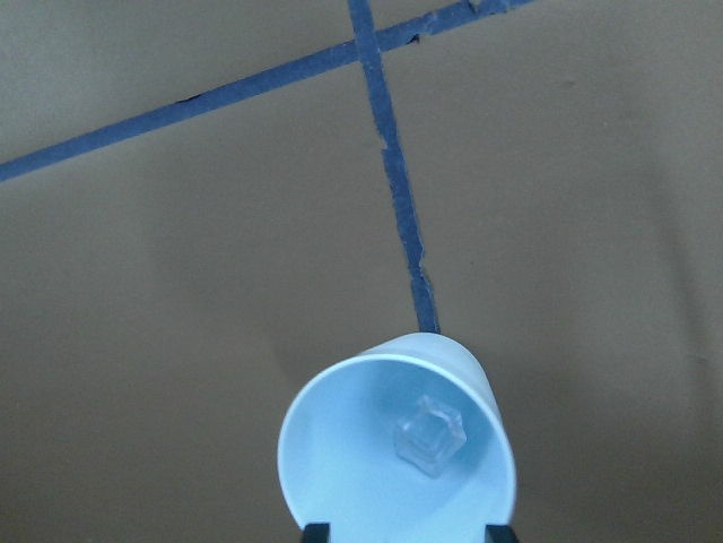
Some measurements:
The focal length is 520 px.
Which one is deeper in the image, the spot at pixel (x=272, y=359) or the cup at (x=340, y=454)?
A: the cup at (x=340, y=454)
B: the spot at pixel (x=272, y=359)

B

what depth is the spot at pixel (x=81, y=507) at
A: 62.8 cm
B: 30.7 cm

B

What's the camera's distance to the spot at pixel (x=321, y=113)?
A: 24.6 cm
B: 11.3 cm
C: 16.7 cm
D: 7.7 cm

A

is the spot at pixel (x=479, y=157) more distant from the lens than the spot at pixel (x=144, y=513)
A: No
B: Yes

A

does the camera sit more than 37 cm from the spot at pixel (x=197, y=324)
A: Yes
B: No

B

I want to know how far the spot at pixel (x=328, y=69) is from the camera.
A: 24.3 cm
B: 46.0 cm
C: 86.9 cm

A

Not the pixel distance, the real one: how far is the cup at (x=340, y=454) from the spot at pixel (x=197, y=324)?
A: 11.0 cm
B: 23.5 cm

A

